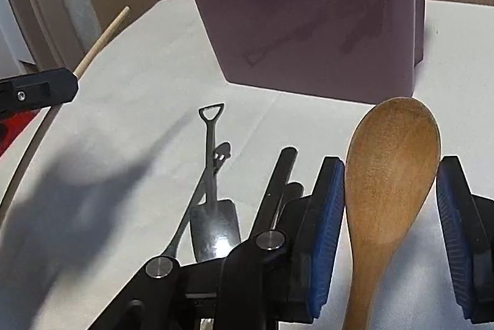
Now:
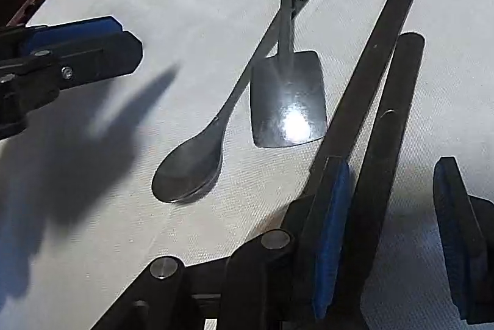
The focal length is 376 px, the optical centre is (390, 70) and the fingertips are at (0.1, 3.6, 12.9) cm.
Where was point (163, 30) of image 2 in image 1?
[118, 181]
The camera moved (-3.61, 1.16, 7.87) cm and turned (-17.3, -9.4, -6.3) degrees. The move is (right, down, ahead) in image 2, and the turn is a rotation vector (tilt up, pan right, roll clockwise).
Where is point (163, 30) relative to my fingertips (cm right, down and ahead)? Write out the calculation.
Match in image 1: (118, 181)
Lens distortion: too large to triangulate
Depth: about 19.4 cm
Right of the camera: about -13.5 cm
Down from the camera: about -2.4 cm
Offset = (right, down, depth) - fingertips = (-13.5, -2.4, 19.4) - (0.1, 3.6, 12.9) = (-13.6, -6.0, 6.5) cm
Would closing now pinch that exact spot? no
